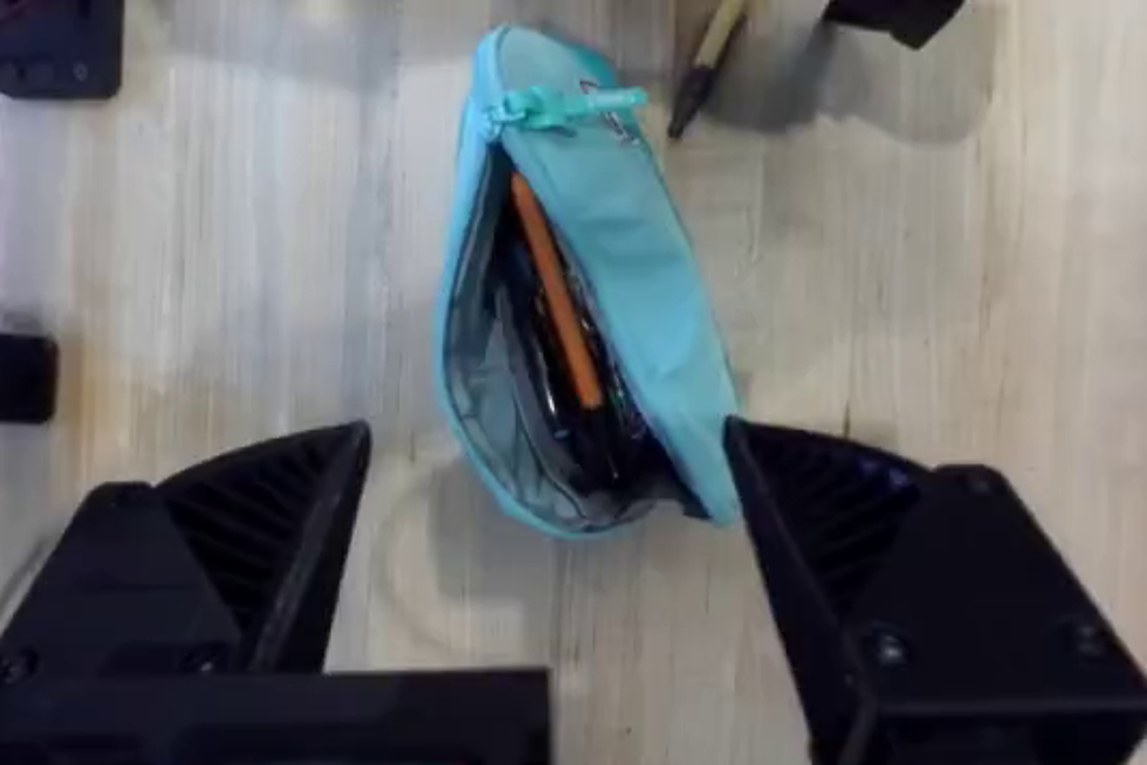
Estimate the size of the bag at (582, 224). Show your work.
True size ≈ 21.6 cm
Opposite edges: (579, 49), (589, 534)
Size in the image = √((589 − 579)² + (534 − 49)²) = 485 px
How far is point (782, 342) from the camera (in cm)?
37.6
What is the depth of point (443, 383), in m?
0.300
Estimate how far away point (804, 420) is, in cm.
37.5
